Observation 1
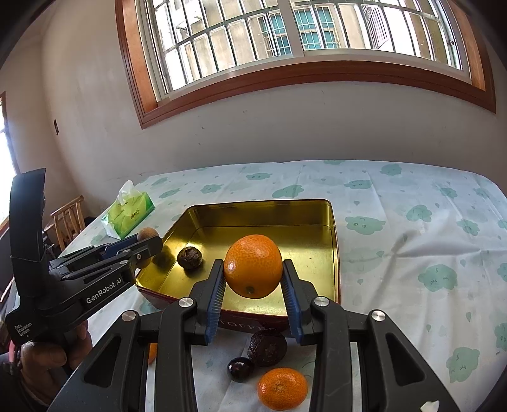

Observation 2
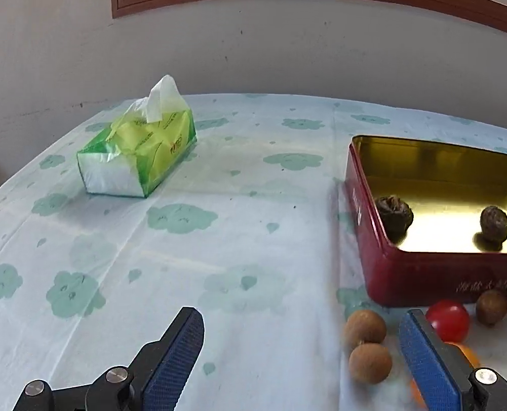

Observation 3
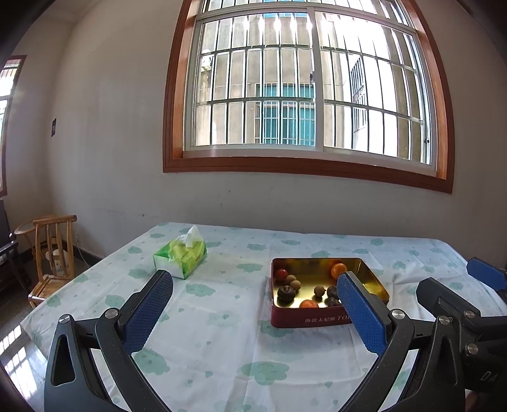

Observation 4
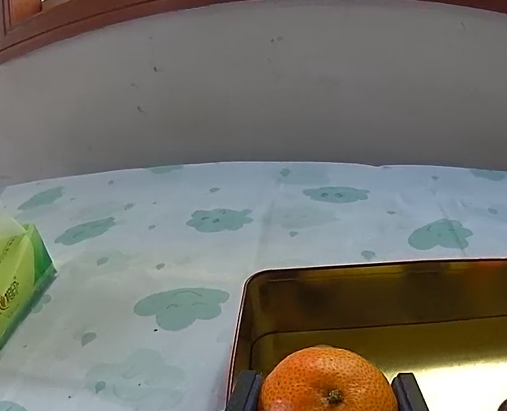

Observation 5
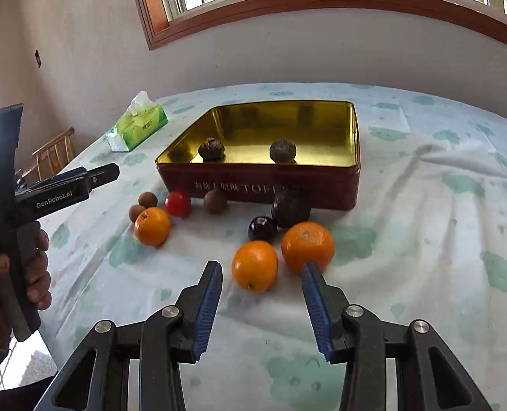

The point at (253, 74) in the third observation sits 36in from the camera.
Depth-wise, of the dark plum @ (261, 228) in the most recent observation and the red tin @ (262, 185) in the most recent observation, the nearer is the dark plum.
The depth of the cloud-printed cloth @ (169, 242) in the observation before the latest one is 14in.
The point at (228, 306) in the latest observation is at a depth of 7in.
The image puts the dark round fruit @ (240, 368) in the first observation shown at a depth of 5in.
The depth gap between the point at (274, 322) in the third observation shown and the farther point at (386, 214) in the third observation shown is 18in.
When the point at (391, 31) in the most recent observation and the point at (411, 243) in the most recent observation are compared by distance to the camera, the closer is the point at (411, 243) in the most recent observation.
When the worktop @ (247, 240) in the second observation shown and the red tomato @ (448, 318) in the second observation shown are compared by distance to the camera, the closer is the red tomato.
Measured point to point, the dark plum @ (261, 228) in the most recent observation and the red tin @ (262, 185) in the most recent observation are 2in apart.
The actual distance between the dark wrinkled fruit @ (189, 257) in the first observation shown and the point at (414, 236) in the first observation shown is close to 13in.
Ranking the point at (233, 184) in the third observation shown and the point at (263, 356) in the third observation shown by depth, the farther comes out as the point at (233, 184) in the third observation shown.
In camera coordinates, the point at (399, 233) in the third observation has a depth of 30in.
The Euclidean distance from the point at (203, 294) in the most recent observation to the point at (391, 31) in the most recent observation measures 28in.
